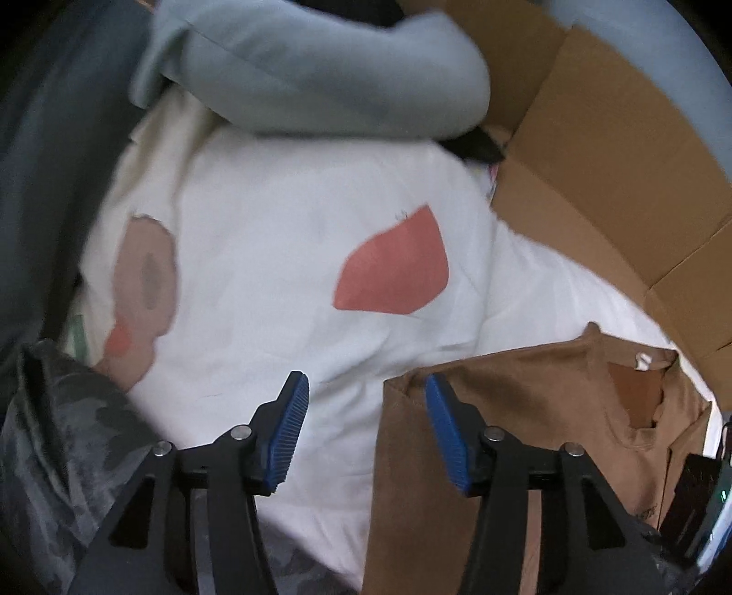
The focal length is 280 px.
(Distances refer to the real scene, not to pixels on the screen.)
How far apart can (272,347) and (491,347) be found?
14.0 centimetres

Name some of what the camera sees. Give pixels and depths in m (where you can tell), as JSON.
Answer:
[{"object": "camouflage garment", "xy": [59, 435]}, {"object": "grey-blue bolster pillow", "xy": [320, 78], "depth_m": 0.099}]

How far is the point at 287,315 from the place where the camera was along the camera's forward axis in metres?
0.135

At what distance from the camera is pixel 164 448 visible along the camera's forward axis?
62 mm

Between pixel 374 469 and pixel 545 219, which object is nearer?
pixel 374 469

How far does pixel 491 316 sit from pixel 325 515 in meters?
0.169

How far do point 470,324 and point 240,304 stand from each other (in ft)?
0.412

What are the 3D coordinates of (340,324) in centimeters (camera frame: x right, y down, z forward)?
(-1.3, 0.9, 13.7)

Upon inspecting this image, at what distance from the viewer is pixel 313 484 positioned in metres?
0.132

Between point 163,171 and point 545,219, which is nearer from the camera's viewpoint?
point 163,171

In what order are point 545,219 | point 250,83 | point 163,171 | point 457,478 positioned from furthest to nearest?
point 545,219 → point 163,171 → point 250,83 → point 457,478

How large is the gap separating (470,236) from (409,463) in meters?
0.129

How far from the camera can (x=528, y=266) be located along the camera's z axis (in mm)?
194

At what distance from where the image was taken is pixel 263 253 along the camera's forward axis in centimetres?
13.3

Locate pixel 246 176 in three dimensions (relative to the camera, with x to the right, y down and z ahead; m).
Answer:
(-0.066, -0.071, 0.134)

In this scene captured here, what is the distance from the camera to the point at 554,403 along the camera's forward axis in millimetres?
150

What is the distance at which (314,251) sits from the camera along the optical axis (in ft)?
0.440

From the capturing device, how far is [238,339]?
13.5cm
